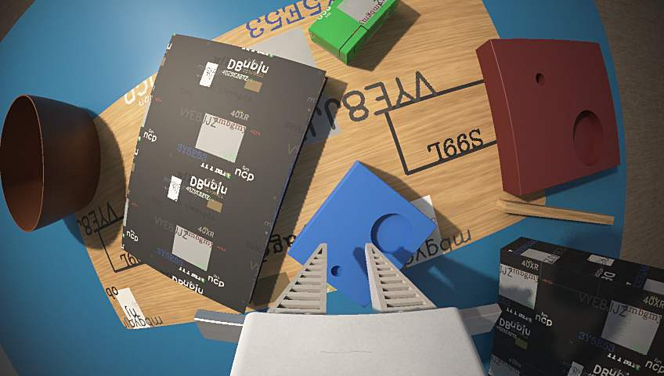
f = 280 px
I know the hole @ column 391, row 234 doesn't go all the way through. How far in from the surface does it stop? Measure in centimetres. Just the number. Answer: 0.6
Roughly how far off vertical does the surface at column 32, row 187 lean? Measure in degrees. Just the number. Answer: 6
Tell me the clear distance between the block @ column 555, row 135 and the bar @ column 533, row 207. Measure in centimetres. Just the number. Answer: 0.7
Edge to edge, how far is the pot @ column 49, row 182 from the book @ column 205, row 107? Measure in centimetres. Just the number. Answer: 6.1
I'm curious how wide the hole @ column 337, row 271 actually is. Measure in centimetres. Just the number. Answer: 0.8
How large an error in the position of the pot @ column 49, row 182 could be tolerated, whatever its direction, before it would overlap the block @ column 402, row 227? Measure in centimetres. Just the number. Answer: 21.8
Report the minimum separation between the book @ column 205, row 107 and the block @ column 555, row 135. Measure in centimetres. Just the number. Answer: 12.6
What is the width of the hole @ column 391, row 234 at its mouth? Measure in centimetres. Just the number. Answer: 2.8
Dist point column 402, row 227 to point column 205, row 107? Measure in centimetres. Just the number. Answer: 16.7
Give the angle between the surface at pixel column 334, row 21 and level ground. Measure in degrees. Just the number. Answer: 0
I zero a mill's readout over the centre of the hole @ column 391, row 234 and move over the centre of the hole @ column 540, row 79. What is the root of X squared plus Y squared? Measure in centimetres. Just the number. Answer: 17.1
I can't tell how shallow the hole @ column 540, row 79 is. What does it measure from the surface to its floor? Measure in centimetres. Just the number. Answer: 0.9
